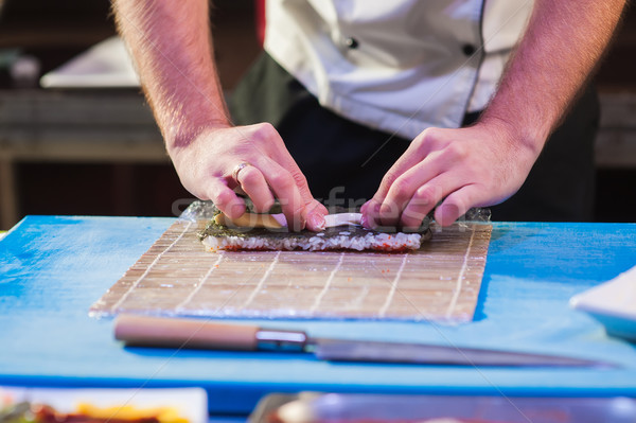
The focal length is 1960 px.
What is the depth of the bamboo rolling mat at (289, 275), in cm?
137.1
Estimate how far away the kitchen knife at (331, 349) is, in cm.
126.0
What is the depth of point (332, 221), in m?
1.47
